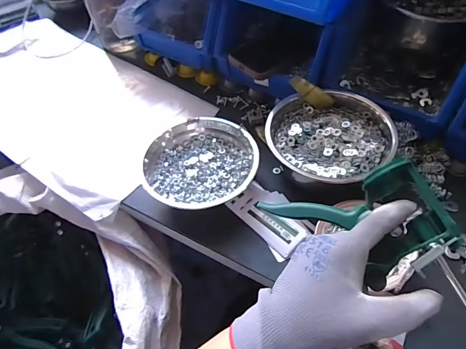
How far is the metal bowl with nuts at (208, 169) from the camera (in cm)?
51.6
